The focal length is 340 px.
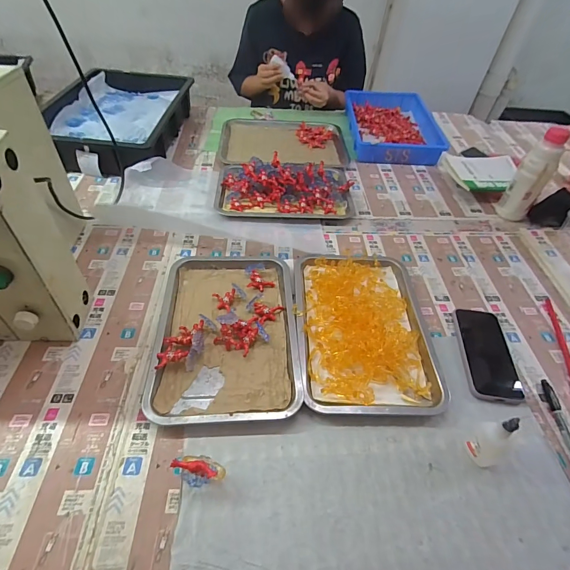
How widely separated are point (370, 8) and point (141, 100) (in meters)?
1.676

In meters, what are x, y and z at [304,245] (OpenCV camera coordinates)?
(0.041, -0.081, 0.708)

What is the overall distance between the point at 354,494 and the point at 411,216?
2.003 ft

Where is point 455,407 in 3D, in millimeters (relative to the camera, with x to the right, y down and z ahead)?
(242, 174, 485)

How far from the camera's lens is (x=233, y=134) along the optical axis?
3.397ft

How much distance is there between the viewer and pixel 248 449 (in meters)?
0.433

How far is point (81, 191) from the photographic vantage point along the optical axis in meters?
0.780

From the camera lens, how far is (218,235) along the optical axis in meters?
0.714

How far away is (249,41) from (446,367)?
1215mm

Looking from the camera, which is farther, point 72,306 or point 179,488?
point 72,306

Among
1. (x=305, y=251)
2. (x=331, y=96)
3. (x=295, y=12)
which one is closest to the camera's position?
(x=305, y=251)

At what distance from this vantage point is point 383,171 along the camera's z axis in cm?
94.3

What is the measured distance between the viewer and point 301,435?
0.446m

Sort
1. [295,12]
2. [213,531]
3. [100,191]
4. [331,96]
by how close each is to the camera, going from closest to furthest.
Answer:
1. [213,531]
2. [100,191]
3. [295,12]
4. [331,96]

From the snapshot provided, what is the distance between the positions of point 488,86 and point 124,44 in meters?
2.303

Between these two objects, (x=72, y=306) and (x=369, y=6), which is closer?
(x=72, y=306)

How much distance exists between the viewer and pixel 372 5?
1973 millimetres

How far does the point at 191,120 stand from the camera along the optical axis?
3.609 feet

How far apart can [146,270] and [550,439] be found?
68.2 cm

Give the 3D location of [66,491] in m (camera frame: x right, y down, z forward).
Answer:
(-0.246, 0.233, 0.386)

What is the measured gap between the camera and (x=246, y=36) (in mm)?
1168

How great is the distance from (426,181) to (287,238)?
1.528ft

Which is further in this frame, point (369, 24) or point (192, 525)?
point (369, 24)
